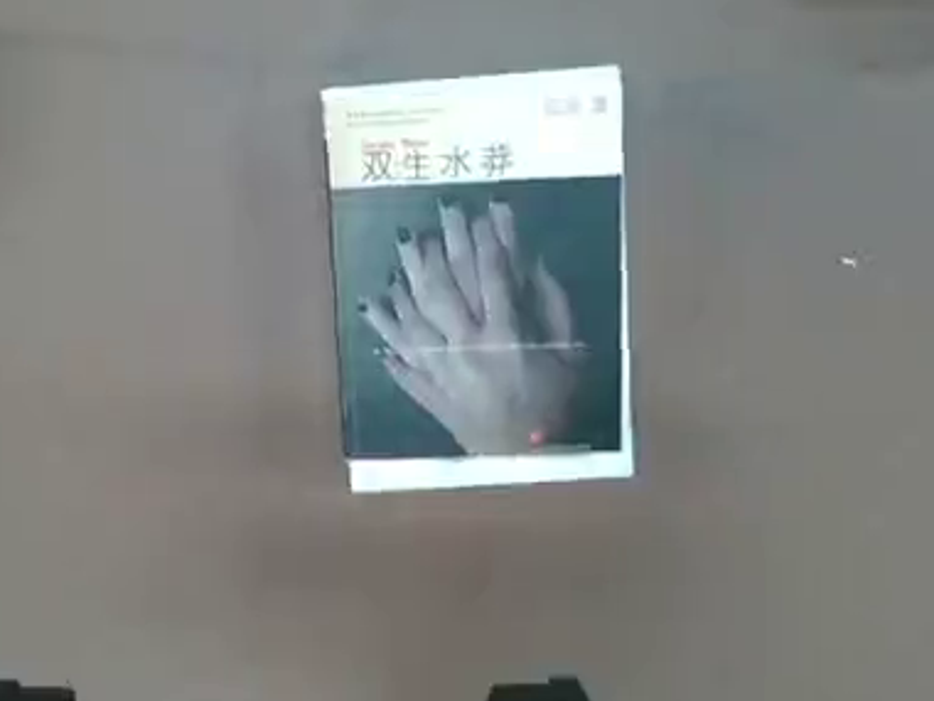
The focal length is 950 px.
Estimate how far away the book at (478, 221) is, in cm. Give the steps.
True size ≈ 23.6 cm
Endpoints: (470, 77), (495, 482)
Apparent size = √((495 − 470)² + (482 − 77)²) = 406 px
Distance = focal length × true size / apparent size = 950 × 23.6 / 406 = 55.2 cm
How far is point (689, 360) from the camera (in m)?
0.604
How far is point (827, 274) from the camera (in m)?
0.589
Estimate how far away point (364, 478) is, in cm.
58.3
